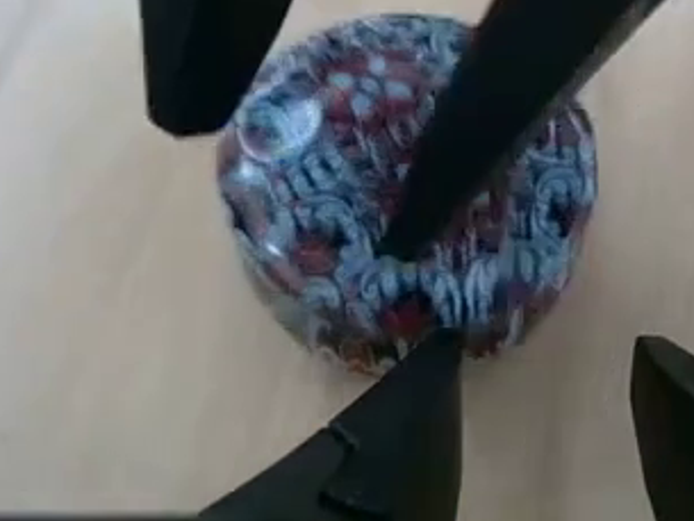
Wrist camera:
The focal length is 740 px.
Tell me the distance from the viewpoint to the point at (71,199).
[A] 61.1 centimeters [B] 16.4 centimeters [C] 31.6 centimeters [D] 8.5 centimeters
B
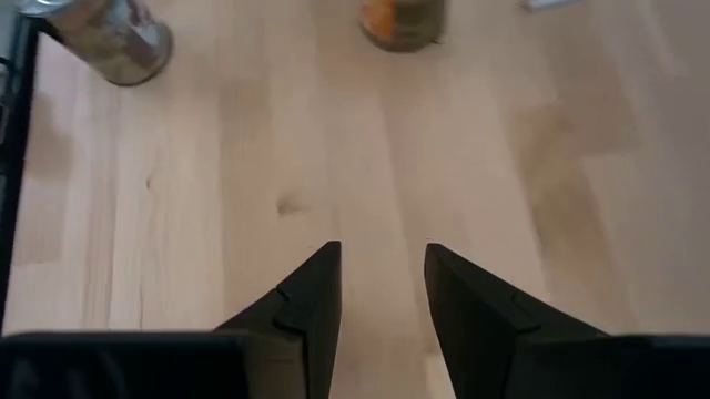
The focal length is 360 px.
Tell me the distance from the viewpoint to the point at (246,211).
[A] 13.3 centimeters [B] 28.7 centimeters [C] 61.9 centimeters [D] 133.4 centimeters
B
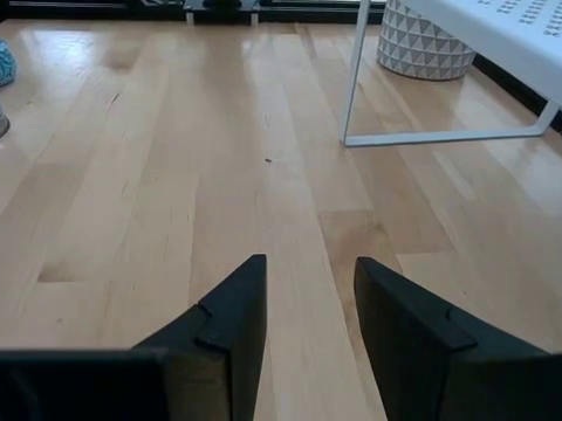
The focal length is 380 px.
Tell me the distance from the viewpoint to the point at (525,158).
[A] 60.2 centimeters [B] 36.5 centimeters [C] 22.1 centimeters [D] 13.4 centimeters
B
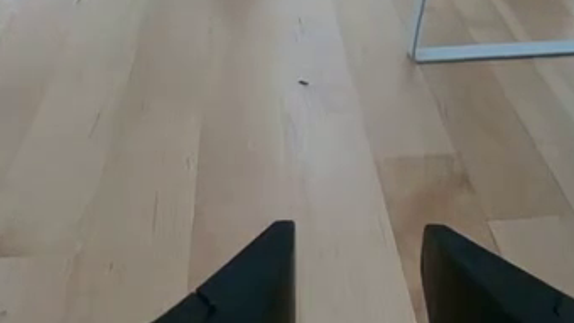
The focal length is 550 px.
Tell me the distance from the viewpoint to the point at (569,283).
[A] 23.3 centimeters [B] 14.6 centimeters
A
